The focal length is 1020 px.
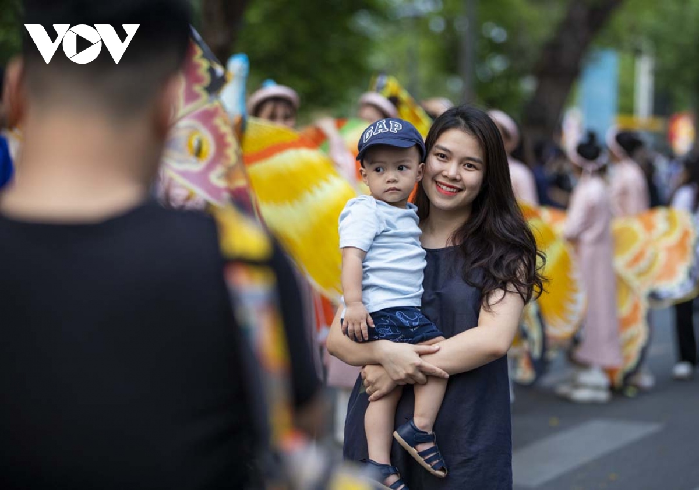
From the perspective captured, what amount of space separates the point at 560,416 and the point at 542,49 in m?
15.2

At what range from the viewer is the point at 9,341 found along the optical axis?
54.1 inches

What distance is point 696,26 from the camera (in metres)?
42.6

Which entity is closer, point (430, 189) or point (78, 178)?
point (78, 178)

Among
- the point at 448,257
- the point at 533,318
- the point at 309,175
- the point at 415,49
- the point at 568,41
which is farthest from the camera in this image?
the point at 415,49

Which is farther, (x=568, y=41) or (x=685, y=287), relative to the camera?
(x=568, y=41)

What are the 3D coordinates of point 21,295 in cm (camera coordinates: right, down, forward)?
(-44, 7, 136)

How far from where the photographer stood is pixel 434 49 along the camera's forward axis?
95.4 ft

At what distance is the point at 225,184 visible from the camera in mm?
3529

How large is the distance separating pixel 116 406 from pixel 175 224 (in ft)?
0.86

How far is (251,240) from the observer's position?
4.69 ft

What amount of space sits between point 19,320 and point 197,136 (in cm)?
241

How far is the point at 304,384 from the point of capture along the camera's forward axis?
148 cm

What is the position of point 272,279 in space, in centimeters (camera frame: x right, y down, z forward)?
(-11, 5, 143)

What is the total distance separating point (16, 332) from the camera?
1.37m

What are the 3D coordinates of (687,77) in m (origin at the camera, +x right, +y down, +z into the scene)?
(14.37, -7.12, 43.31)

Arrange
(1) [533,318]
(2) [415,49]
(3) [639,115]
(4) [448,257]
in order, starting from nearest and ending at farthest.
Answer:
1. (4) [448,257]
2. (1) [533,318]
3. (2) [415,49]
4. (3) [639,115]

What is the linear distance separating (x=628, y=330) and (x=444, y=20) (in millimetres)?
20511

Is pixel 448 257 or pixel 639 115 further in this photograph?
pixel 639 115

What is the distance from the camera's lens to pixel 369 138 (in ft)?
9.63

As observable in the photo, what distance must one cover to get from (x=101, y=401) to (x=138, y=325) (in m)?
0.12

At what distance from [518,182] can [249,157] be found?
252 cm

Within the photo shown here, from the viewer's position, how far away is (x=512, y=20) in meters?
26.6
